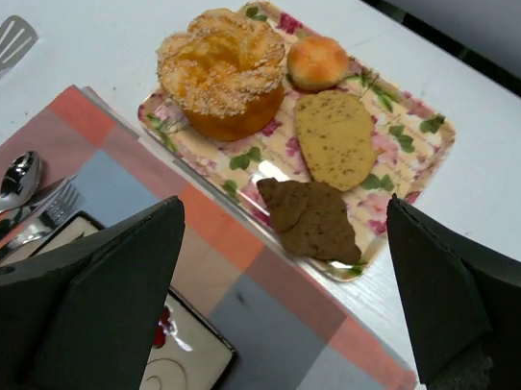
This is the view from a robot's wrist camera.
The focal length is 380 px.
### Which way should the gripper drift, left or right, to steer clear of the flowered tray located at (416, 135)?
left

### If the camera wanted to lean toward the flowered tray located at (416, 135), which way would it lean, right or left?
right

